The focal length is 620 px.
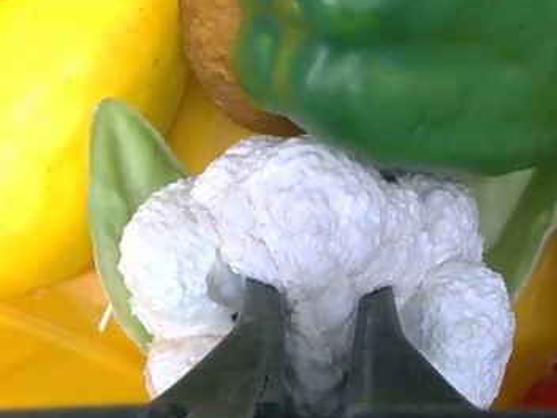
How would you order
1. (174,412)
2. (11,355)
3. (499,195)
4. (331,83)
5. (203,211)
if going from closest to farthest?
(174,412) < (331,83) < (203,211) < (499,195) < (11,355)

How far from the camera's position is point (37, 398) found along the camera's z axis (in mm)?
187

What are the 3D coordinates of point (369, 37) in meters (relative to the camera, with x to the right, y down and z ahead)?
(0.018, -0.034, 0.121)

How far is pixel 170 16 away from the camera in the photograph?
0.628ft

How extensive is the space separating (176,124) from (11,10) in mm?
61

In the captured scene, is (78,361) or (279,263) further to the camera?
(78,361)

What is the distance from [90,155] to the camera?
16.9cm

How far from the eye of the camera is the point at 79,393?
0.20m

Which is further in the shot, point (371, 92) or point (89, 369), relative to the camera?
point (89, 369)

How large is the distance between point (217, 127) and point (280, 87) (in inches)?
3.64

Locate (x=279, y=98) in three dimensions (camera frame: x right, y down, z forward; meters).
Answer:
(0.001, -0.023, 0.134)

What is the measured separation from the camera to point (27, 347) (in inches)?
8.38

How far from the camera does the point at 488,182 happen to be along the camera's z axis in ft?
0.54

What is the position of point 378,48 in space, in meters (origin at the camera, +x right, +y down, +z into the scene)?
(0.020, -0.032, 0.123)

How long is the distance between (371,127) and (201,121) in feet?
0.35

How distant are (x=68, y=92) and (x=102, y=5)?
0.088ft

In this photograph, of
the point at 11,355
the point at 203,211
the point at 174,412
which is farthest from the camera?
the point at 11,355

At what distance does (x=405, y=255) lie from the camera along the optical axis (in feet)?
0.44

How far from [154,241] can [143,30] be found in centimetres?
7.5

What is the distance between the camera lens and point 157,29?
0.621ft

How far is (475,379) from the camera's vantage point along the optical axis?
12.7 centimetres

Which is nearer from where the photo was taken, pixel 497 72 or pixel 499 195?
pixel 497 72

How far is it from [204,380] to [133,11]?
13.0 cm
